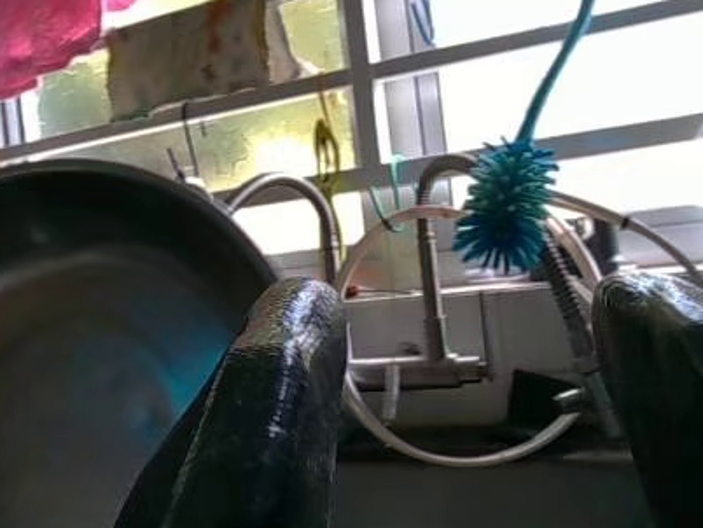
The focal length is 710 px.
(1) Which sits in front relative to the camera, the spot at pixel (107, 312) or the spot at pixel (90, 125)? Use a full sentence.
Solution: In this photo, of the spot at pixel (107, 312) and the spot at pixel (90, 125), the one closer to the camera is the spot at pixel (107, 312).
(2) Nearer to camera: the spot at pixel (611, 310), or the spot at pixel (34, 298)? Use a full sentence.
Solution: Looking at the spot at pixel (611, 310) and the spot at pixel (34, 298), what sits nearer the lens is the spot at pixel (611, 310).
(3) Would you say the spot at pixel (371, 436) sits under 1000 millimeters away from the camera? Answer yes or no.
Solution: yes
